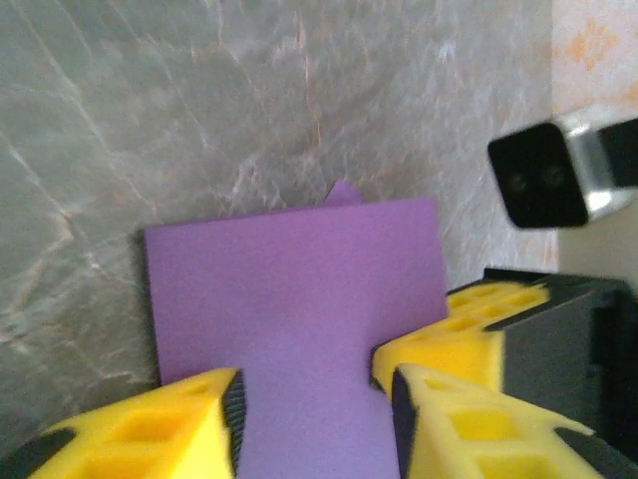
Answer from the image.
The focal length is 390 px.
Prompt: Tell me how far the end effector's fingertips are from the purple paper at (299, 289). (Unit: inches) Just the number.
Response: 1.1

